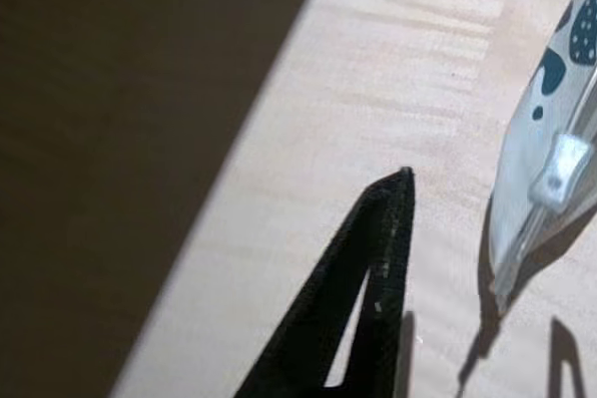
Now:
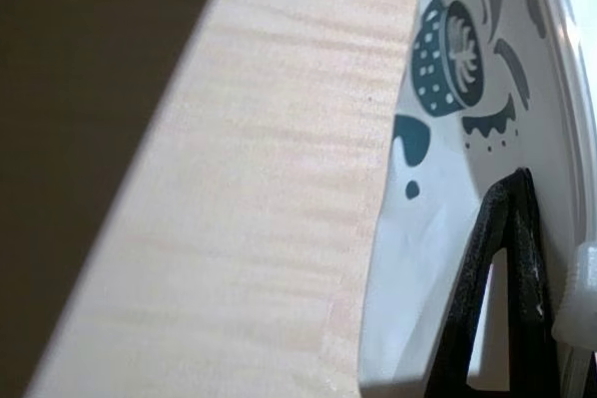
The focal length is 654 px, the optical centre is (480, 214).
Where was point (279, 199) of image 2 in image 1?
[370, 158]
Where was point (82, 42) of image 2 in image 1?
[208, 15]
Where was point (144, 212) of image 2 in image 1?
[254, 163]
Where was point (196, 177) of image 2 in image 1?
[299, 136]
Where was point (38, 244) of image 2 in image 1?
[166, 185]
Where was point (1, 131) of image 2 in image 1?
[139, 88]
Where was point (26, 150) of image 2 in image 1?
[159, 105]
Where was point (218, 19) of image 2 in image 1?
out of view
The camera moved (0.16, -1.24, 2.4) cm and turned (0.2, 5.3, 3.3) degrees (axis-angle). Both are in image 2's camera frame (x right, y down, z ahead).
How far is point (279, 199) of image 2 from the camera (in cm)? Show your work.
Same point in image 1: (370, 158)
Lens distortion: small
With the camera's turn undone = (370, 158) rotated by (-0.2, -5.3, -3.3) degrees = (304, 167)
Disparity in y = 167 - 199 = -32 px
Pixels from centre = 167 - 214 = -47 px
Depth = (focal length × move down - pixels from centre × move ahead) / disparity = (654 × (-1.24) - (-47) × 2.4) / (-32) = (-810.96 - (-112.8)) / (-32) = -698.16 / (-32) = 21.8 cm
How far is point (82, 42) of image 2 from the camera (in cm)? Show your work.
Same point in image 1: (208, 15)
Lens distortion: small
With the camera's turn undone = (208, 15) rotated by (-0.2, -5.3, -3.3) degrees = (123, 27)
Disparity in x = 123 - 82 = 41 px
Pixels from centre = 123 - 480 = -357 px
Depth = (focal length × move right - pixels from centre × move ahead) / disparity = (654 × 0.16 - (-357) × 2.4) / 41 = (104.64 - (-856.8)) / 41 = 961.44 / 41 = 23.4 cm
